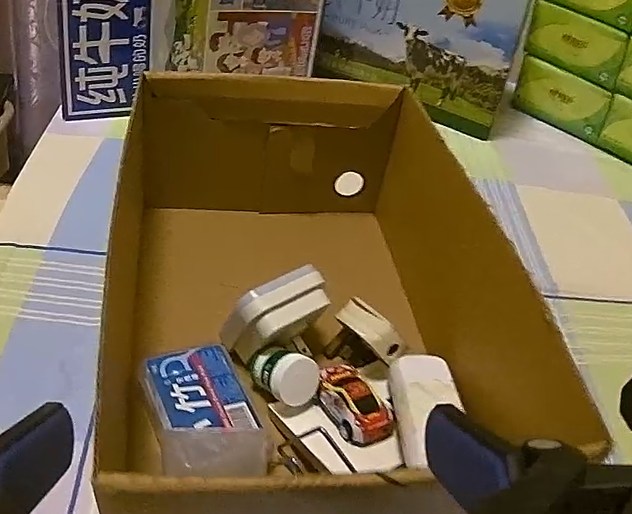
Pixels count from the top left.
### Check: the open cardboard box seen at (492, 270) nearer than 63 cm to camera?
yes

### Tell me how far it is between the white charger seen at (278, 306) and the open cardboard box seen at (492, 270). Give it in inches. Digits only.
5.1

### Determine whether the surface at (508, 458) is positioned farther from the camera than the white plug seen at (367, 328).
no

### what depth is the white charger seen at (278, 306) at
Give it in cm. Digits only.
36.2

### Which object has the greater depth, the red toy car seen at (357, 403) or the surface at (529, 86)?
surface at (529, 86)

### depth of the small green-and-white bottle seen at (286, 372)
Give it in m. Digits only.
0.349

